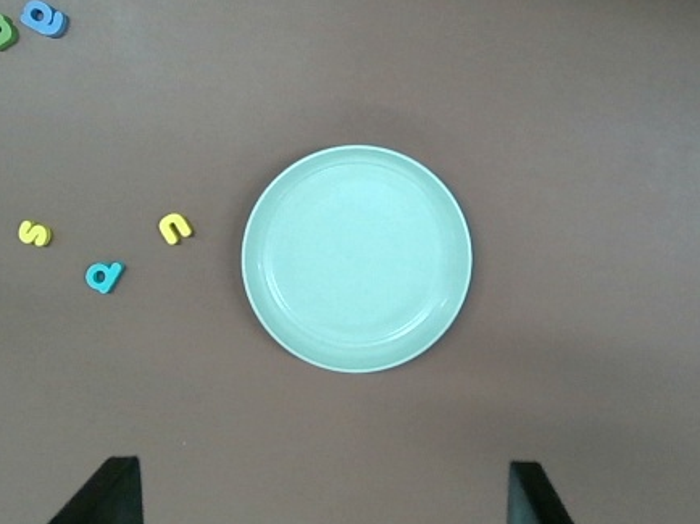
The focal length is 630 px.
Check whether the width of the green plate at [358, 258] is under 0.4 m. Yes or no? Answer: Yes.
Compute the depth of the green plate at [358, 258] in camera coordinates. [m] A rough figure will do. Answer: Roughly 0.56 m.
